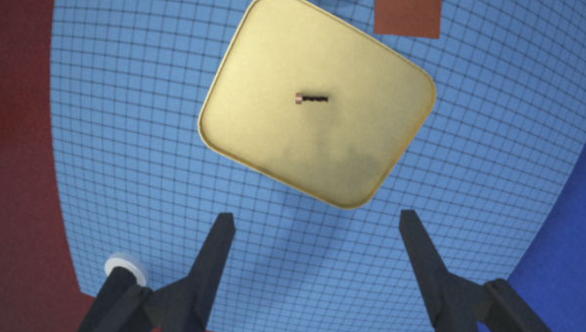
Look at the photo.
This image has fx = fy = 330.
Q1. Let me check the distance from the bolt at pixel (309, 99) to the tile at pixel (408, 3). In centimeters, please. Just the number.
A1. 17.4

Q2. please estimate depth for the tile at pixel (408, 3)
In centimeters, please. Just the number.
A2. 36.1

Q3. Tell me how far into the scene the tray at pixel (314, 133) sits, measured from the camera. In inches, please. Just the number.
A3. 17.4

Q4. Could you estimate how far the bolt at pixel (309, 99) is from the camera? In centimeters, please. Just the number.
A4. 41.1

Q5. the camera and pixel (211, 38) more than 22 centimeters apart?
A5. yep

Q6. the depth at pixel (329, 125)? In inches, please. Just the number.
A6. 17.2

